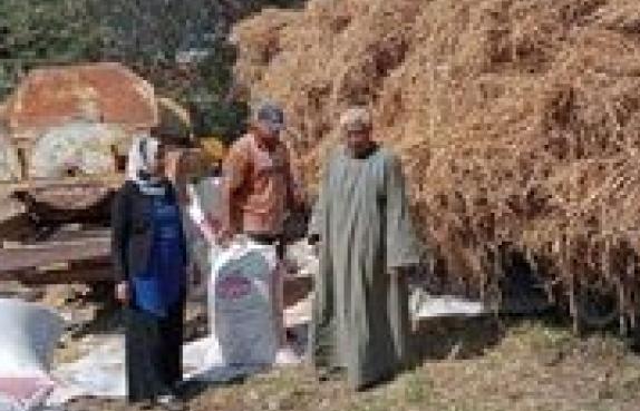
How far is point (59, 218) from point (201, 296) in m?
1.46

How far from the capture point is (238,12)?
16.2 meters

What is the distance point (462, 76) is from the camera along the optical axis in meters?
7.84

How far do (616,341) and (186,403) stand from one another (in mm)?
2300

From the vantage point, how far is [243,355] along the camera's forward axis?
849 centimetres

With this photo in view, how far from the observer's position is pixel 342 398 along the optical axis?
300 inches

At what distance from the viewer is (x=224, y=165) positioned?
8.70 metres

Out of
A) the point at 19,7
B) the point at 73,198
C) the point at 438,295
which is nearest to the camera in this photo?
the point at 438,295

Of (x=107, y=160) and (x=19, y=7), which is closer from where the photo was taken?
(x=107, y=160)

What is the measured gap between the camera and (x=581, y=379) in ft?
24.0

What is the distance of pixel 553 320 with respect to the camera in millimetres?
8045

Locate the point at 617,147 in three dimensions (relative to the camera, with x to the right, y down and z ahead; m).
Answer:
(1.39, -0.27, 6.98)

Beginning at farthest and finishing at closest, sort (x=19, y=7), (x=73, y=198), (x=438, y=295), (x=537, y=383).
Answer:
(x=19, y=7)
(x=73, y=198)
(x=438, y=295)
(x=537, y=383)

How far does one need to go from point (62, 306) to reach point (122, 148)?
1460 millimetres

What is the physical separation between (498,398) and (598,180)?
3.77 ft

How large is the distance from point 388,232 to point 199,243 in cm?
207

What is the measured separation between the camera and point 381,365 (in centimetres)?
769

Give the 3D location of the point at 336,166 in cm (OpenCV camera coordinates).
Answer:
(8, -20, 764)

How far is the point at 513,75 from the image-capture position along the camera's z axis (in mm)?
7633

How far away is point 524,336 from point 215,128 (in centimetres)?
851

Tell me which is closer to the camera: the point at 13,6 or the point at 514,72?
the point at 514,72

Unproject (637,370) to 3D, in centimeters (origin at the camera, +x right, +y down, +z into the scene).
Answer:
(157, 82, 736)

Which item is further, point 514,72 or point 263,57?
point 263,57
